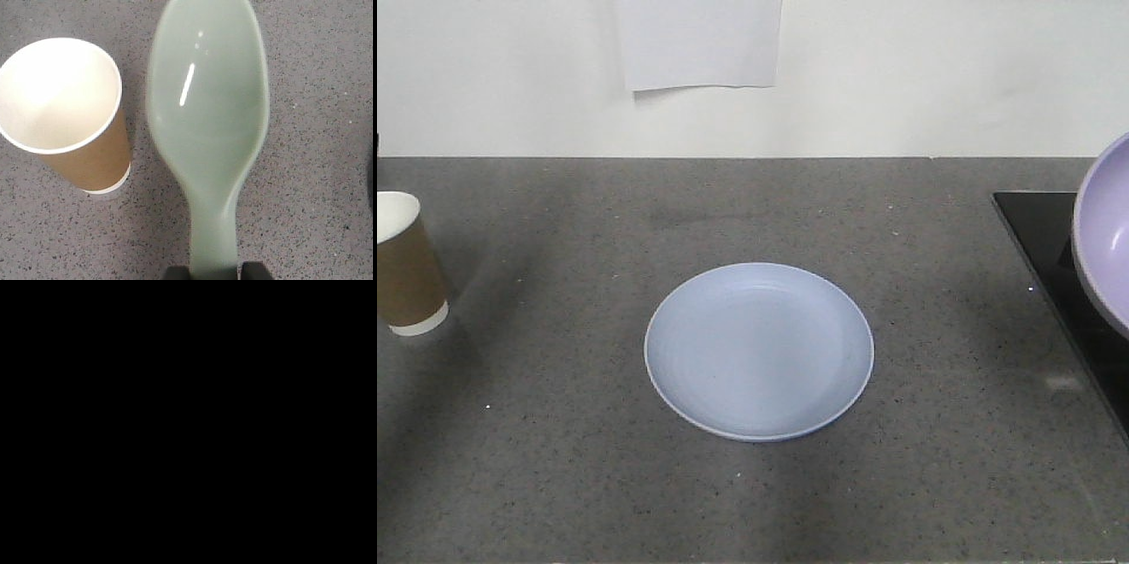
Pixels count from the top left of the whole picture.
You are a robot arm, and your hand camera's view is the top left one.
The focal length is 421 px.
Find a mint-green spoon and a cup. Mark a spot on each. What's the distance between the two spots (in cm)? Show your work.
Mint-green spoon: at (209, 112), depth ≈ 14.9 cm
Cup: at (64, 115), depth ≈ 34.7 cm
Gap in the image plane ≈ 12.5 cm
Depth gap = 34.7 - 14.9 = 19.8 cm
Total distance = sqrt(gap in the image plane^2 + depth gap^2) = sqrt(12.5^2 + 19.8^2) = 23.4 cm
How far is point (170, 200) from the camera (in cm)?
39.1
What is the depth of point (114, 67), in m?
0.294
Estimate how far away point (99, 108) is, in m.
0.339
